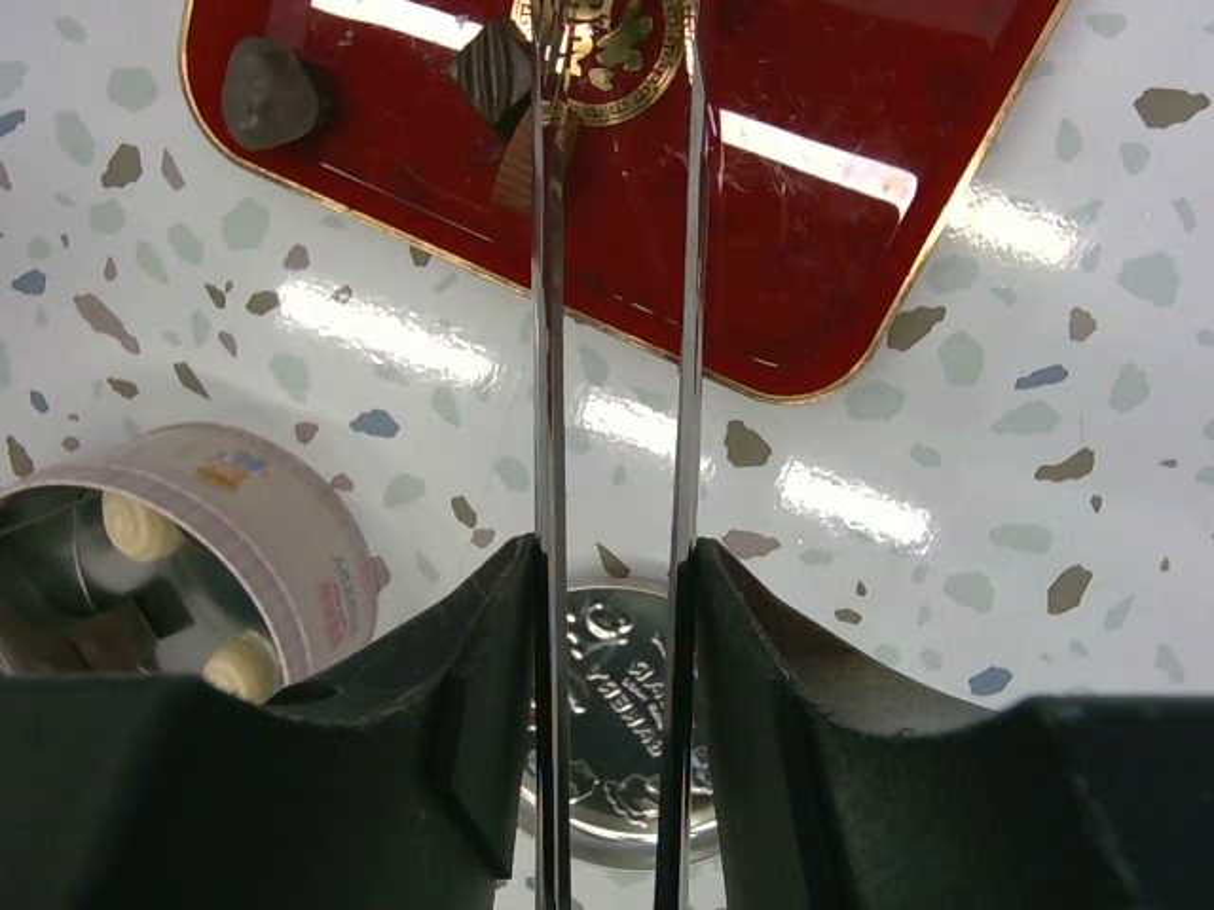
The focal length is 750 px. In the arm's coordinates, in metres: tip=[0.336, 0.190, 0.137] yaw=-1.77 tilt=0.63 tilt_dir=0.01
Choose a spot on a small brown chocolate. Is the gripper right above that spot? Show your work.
Small brown chocolate: pixel (490, 67)
Where the gripper would land: (670, 425)
Offset right in the image ~ -0.055 m
Offset up in the image ~ 0.114 m
Image right, in the arm's axes = (cos(yaw), sin(yaw)) = (cos(-1.77), sin(-1.77)) = (-0.198, -0.980)
Image up, in the arm's axes = (-sin(yaw), cos(yaw)) = (0.980, -0.198)
Move = offset right * image right + offset up * image up = -0.055 * (-0.198, -0.980) + 0.114 * (0.980, -0.198) = (0.123, 0.031) m
Goal = tip + move = (0.336, 0.190) + (0.123, 0.031) = (0.459, 0.221) m
Length of the move = sqrt(0.123**2 + 0.031**2) = 0.127 m
Lined up (within 0.02 m)? 0.127 >= 0.02, so no
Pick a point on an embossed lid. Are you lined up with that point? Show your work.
Embossed lid: pixel (617, 624)
Where the gripper would land: (670, 425)
Offset right in the image ~ -0.020 m
Offset up in the image ~ -0.083 m
Image right, in the arm's axes = (cos(yaw), sin(yaw)) = (cos(-1.77), sin(-1.77)) = (-0.198, -0.980)
Image up, in the arm's axes = (-sin(yaw), cos(yaw)) = (0.980, -0.198)
Move = offset right * image right + offset up * image up = -0.020 * (-0.198, -0.980) + (-0.083) * (0.980, -0.198) = (-0.077, 0.036) m
Goal = tip + move = (0.336, 0.190) + (-0.077, 0.036) = (0.259, 0.226) m
Length of the move = sqrt((-0.077)**2 + 0.036**2) = 0.085 m
Lined up (within 0.02 m)? 0.085 >= 0.02, so no
